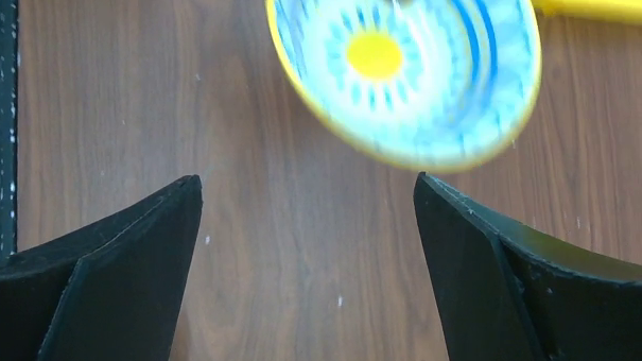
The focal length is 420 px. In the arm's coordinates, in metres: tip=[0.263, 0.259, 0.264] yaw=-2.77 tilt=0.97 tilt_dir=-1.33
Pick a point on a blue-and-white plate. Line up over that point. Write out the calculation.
Blue-and-white plate: at (426, 79)
Where the gripper would land: (261, 174)
Offset right in the picture: about 0.071 m
Offset up in the picture: about 0.052 m
Picture right, in the arm's axes = (cos(yaw), sin(yaw)) = (cos(-2.77), sin(-2.77)) = (-0.932, -0.363)
Picture up, in the arm's axes = (-sin(yaw), cos(yaw)) = (0.363, -0.932)
Move = offset right * picture right + offset up * picture up = 0.071 * (-0.932, -0.363) + 0.052 * (0.363, -0.932) = (-0.047, -0.074) m
New position = tip + move = (0.263, 0.259) + (-0.047, -0.074) = (0.216, 0.185) m
Length of the move = sqrt((-0.047)^2 + (-0.074)^2) = 0.088 m
Lined up already (within 0.02 m)? 0.088 >= 0.02, so no
